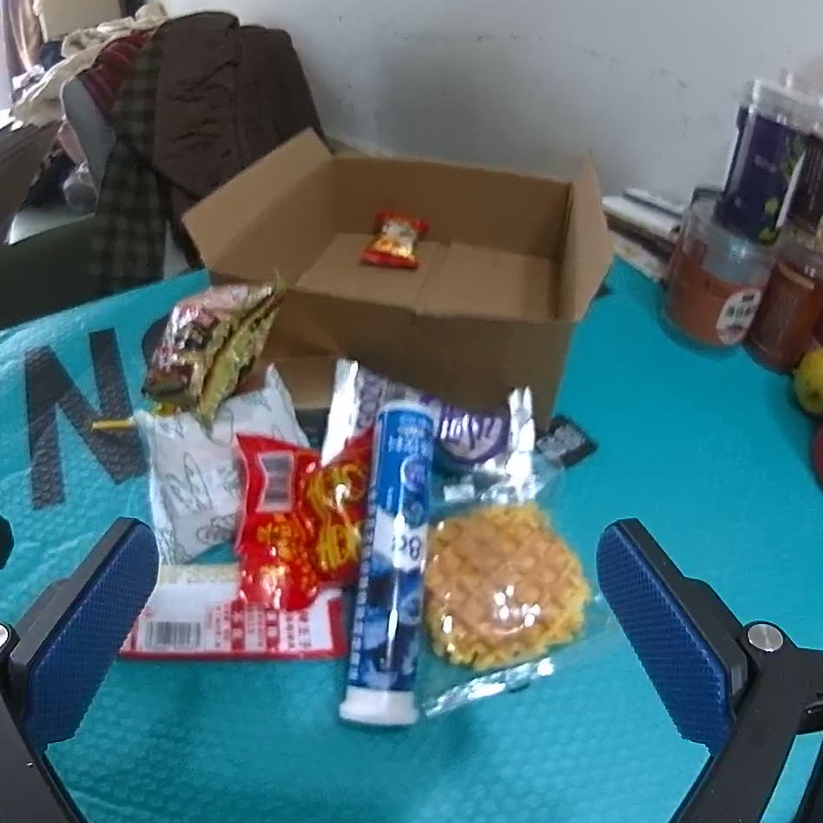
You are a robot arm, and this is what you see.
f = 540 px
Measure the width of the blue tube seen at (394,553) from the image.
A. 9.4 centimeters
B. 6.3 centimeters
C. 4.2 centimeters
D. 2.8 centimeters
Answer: D
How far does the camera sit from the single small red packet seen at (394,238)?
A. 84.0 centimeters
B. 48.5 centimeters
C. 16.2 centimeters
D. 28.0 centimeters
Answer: B
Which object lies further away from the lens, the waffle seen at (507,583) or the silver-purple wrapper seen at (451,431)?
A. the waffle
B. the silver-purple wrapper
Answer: B
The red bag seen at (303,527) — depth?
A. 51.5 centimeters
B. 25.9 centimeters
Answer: B
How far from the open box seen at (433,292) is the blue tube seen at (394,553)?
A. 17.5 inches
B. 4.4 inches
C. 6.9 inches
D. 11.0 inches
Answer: D
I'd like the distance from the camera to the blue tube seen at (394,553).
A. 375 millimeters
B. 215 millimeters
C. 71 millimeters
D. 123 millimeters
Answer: B
